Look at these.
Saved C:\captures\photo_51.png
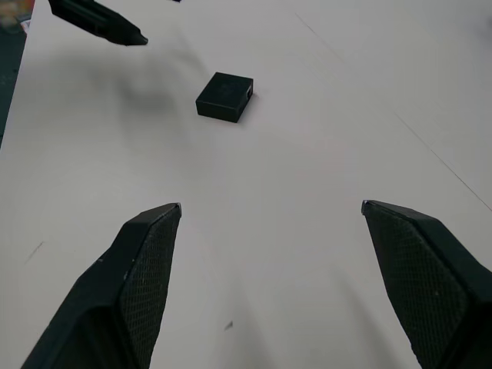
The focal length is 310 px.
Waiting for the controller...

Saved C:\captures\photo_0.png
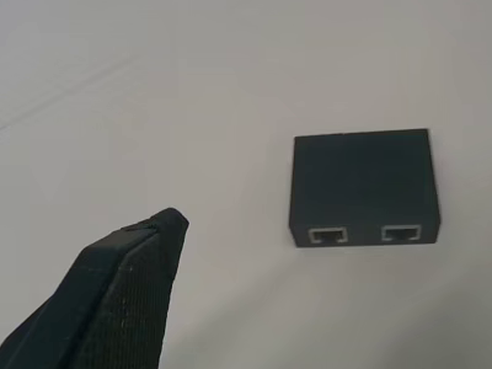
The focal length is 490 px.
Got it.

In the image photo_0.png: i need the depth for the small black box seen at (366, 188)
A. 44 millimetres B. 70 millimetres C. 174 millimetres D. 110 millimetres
C.
